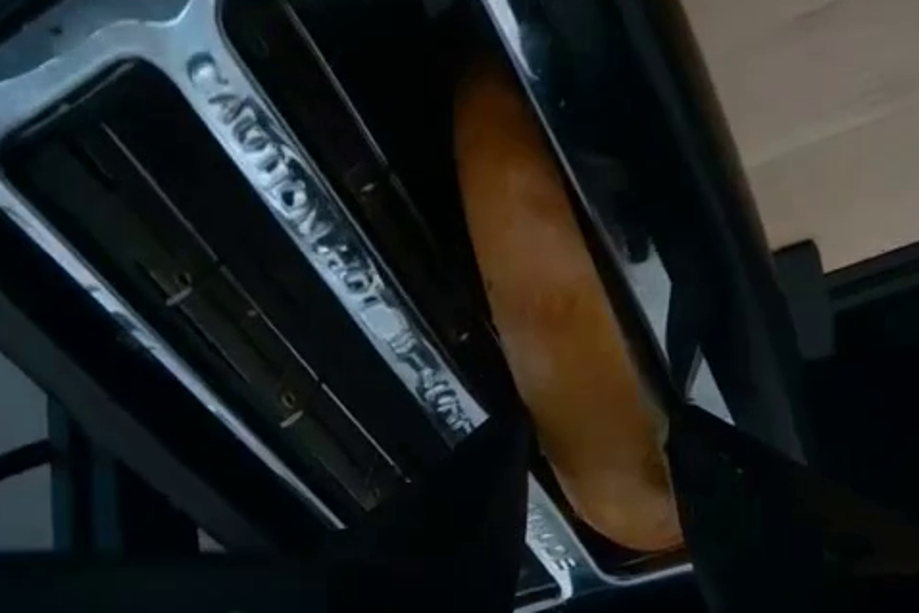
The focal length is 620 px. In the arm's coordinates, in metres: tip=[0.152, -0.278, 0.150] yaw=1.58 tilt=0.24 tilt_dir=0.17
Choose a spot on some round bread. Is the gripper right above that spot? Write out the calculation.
Round bread: pixel (556, 341)
Where the gripper would land: (608, 435)
Error right in the picture ≈ -0.009 m
Error up in the picture ≈ 0.020 m
Picture right, in the arm's axes = (cos(yaw), sin(yaw)) = (cos(1.58), sin(1.58)) = (-0.009, 1.000)
Picture up, in the arm's axes = (-sin(yaw), cos(yaw)) = (-1.000, -0.009)
Move = error right · picture right + error up · picture up = -0.009 · (-0.009, 1.000) + 0.020 · (-1.000, -0.009) = (-0.020, -0.009) m
Goal = tip + move = (0.152, -0.278) + (-0.020, -0.009) = (0.132, -0.287) m
Distance to move = √((-0.020)² + (-0.009)²) = 0.022 m
Lined up (within 0.02 m)? 0.022 ≥ 0.02, so no
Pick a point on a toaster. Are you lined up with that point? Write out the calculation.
Toaster: pixel (220, 225)
Where the gripper would land: (608, 435)
Error right in the picture ≈ -0.065 m
Error up in the picture ≈ 0.035 m
Picture right, in the arm's axes = (cos(yaw), sin(yaw)) = (cos(1.58), sin(1.58)) = (-0.009, 1.000)
Picture up, in the arm's axes = (-sin(yaw), cos(yaw)) = (-1.000, -0.009)
Move = error right · picture right + error up · picture up = -0.065 · (-0.009, 1.000) + 0.035 · (-1.000, -0.009) = (-0.034, -0.065) m
Goal = tip + move = (0.152, -0.278) + (-0.034, -0.065) = (0.118, -0.343) m
Distance to move = √((-0.034)² + (-0.065)²) = 0.073 m
Lined up (within 0.02 m)? 0.073 ≥ 0.02, so no
